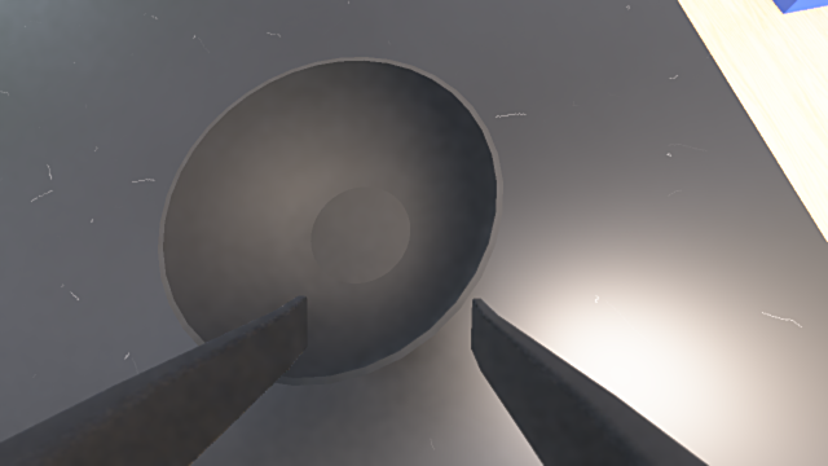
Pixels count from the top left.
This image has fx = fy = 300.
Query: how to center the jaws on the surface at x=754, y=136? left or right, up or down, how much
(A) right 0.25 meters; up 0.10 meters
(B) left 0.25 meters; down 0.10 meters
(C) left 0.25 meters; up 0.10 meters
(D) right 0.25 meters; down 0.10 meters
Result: A
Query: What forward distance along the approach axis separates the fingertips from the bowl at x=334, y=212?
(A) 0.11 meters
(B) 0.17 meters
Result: A
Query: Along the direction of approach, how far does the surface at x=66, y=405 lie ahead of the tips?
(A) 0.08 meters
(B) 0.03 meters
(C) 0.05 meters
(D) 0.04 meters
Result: A
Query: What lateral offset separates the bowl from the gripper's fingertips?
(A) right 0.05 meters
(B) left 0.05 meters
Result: B
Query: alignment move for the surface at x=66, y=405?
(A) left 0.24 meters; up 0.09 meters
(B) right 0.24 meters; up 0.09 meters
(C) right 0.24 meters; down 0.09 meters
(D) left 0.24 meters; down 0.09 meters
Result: D
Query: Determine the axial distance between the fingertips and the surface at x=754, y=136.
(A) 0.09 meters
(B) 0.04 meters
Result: A
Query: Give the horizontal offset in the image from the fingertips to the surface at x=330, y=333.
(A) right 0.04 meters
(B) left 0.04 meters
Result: B
